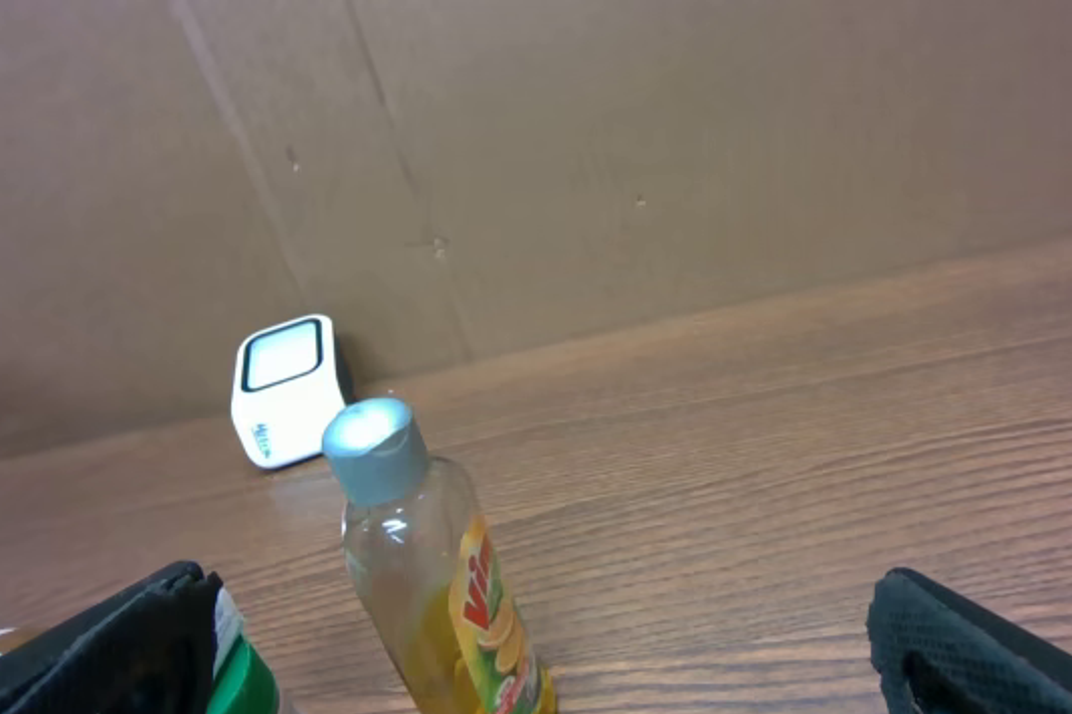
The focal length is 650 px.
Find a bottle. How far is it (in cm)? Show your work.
Position in the image: (433, 592)
Endpoints: (360, 600), (490, 548)
Size in the image = √((490 − 360)² + (600 − 548)²) = 140 px
Actual size ≈ 4.8 cm
Distance from the camera = focal length × actual size / size in the image = 650 × 4.8 / 140 = 22.3 cm
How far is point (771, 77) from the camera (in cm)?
52.6
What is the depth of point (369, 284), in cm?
63.4
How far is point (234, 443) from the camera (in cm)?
62.3
